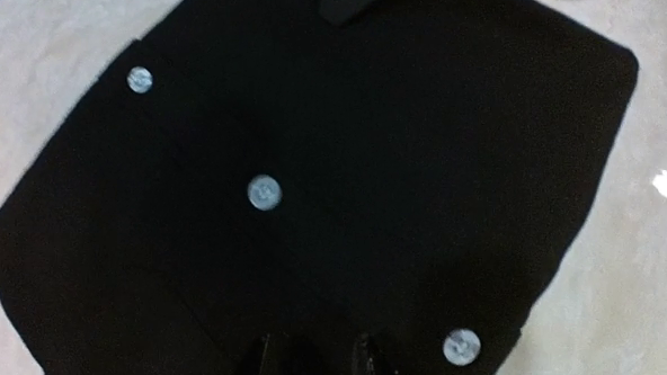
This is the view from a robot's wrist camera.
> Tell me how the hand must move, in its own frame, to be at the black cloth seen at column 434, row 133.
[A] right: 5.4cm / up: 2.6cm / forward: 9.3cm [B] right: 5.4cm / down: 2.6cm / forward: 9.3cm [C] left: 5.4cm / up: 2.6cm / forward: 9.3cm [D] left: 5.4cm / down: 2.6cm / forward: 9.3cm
[A] right: 5.4cm / up: 2.6cm / forward: 9.3cm
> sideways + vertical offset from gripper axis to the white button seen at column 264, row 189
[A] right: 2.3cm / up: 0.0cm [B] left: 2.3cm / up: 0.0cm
[B] left: 2.3cm / up: 0.0cm
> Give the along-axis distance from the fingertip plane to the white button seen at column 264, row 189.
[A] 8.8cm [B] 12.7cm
[A] 8.8cm
